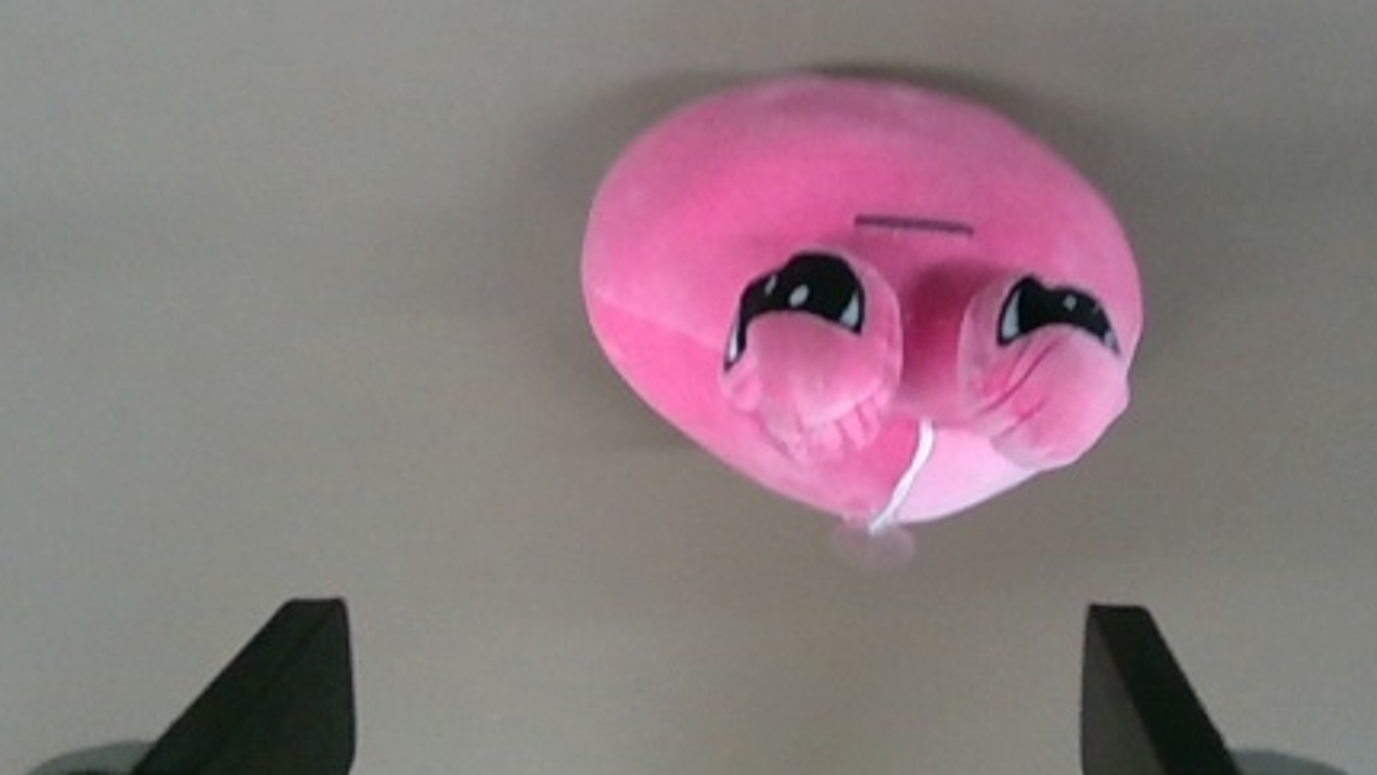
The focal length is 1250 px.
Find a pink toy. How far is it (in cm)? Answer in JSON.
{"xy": [853, 277], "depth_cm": 33.3}
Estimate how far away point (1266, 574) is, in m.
0.56
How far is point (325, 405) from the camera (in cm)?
51.6
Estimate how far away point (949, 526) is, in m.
0.55
